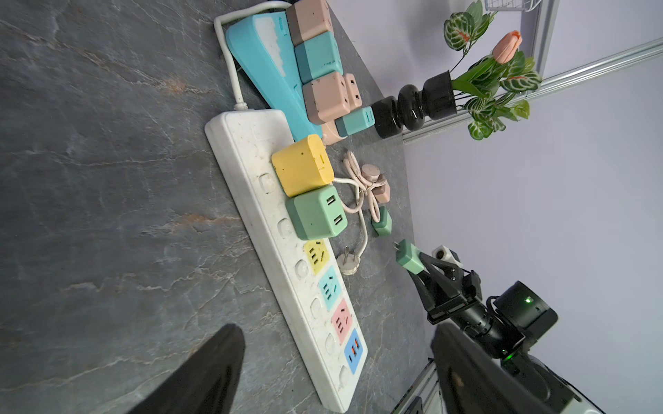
Going straight from the yellow plug at column 302, row 166 to the white power strip at column 247, row 135 covers 5.2 cm.
The yellow plug at column 302, row 166 is roughly 4.8 cm across.
The depth at the yellow plug at column 302, row 166 is 19.9 cm.
